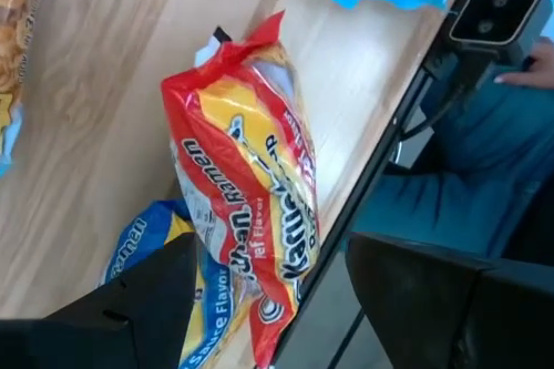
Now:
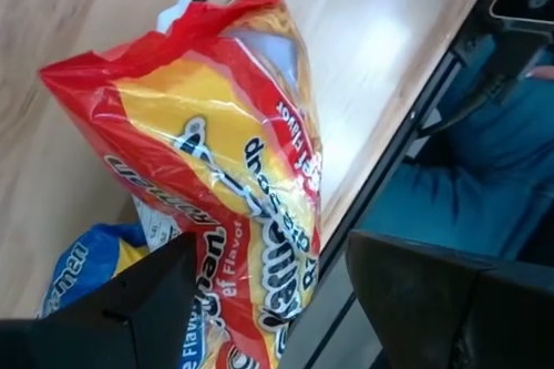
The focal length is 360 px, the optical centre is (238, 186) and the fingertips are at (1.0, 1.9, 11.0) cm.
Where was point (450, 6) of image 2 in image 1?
[418, 32]
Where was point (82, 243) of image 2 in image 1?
[142, 217]
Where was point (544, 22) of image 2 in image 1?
[491, 43]
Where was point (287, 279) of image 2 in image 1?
[299, 238]
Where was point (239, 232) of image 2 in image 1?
[260, 206]
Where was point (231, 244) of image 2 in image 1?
[255, 215]
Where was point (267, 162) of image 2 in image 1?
[280, 154]
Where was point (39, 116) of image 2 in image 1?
[108, 126]
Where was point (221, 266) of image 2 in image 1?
[251, 231]
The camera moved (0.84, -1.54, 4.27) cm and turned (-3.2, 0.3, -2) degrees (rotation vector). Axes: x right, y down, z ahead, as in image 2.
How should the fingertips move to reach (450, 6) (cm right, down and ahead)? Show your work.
In image 1: (418, 32)
Lens distortion: small
With the camera's turn undone = (418, 32) rotated by (3.2, -0.3, 2) degrees = (426, 15)
Disparity in x = 426 - 450 = -24 px
Pixels from centre = 426 - 238 = 188 px
Depth = (focal length * move right - pixels from centre * move ahead) / disparity = (360 * 0.84 - 188 * 4.27) / (-24) = (302.4 - 802.76) / (-24) = -500.36 / (-24) = 20.8 cm
Right of the camera ~ 12.4 cm
Down from the camera ~ -10.5 cm
From the fingertips = (right, down, depth) - fingertips = (12.4, -10.5, 20.8) - (1.0, 1.9, 11.0) = (11.4, -12.4, 9.8) cm
Between the fingers? no
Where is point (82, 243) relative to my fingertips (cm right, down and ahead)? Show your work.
In image 1: (142, 217)
Lens distortion: small
With the camera's turn undone = (142, 217) rotated by (3.2, -0.3, 2) degrees = (140, 193)
Disparity in x = 140 - 82 = 58 px
Pixels from centre = 140 - 238 = -98 px
Depth = (focal length * move right - pixels from centre * move ahead) / disparity = (360 * 0.84 - (-98) * 4.27) / 58 = (302.4 - (-418.46)) / 58 = 720.86 / 58 = 12.4 cm
Right of the camera = (x - centre x) * depth / focal length = (82 - 238) * 12.4 / 360 = -5.4 cm
Down from the camera = (y - centre y) * depth / focal length = (243 - 186) * 12.4 / 360 = 2.0 cm
From the fingertips = (right, down, depth) - fingertips = (-5.4, 2.0, 12.4) - (1.0, 1.9, 11.0) = (-6.4, 0.1, 1.4) cm
Between the fingers? no
